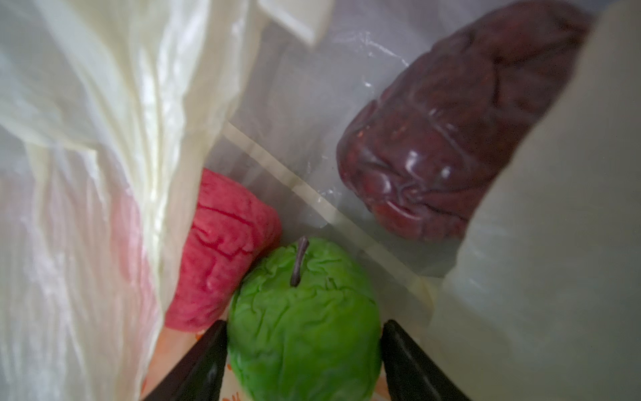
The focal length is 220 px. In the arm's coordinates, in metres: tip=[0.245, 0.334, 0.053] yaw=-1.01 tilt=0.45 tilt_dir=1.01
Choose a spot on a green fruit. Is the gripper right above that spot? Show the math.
Green fruit: pixel (303, 333)
Spot straight below the gripper: (313, 329)
Offset right in the picture ≈ 0.001 m
Offset up in the picture ≈ 0.011 m
Picture right, in the arm's axes = (cos(yaw), sin(yaw)) = (cos(-1.01), sin(-1.01)) = (0.532, -0.847)
Picture up, in the arm's axes = (-sin(yaw), cos(yaw)) = (0.847, 0.532)
Move = offset right * picture right + offset up * picture up = 0.001 * (0.532, -0.847) + 0.011 * (0.847, 0.532) = (0.010, 0.005) m
New position = tip + move = (0.245, 0.334) + (0.010, 0.005) = (0.255, 0.339) m
Length of the move = sqrt(0.010^2 + 0.005^2) = 0.011 m
Lined up (within 0.02 m)? 0.011 < 0.02, so yes
